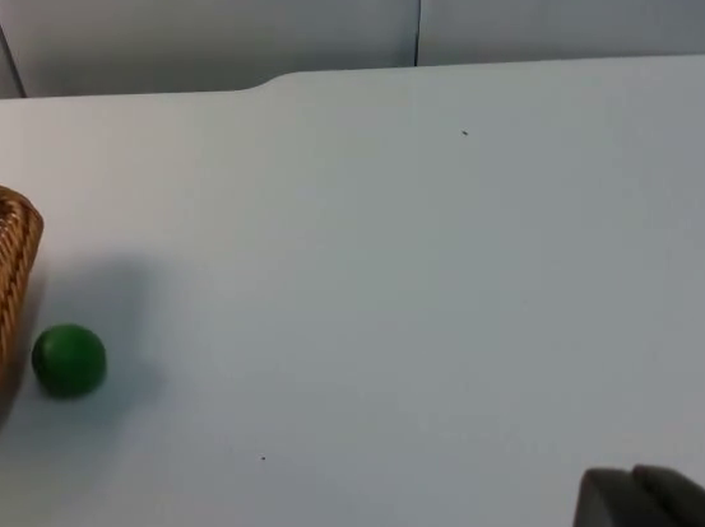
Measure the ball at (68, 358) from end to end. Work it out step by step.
Actual size ≈ 4.8 cm
Opposite edges: (68, 323), (68, 399)
Size in pixels = 399 - 323 = 76 px
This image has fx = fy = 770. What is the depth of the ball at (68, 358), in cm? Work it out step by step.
Distance = focal length · actual size / size in pixels = 770 · 4.8 / 76 = 48.6 cm
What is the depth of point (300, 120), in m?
0.716
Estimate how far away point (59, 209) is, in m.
0.632
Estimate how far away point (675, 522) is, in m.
0.100
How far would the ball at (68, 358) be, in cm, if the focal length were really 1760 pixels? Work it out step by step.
Distance = focal length · actual size / size in pixels = 1760 · 4.8 / 76 = 111.2 cm
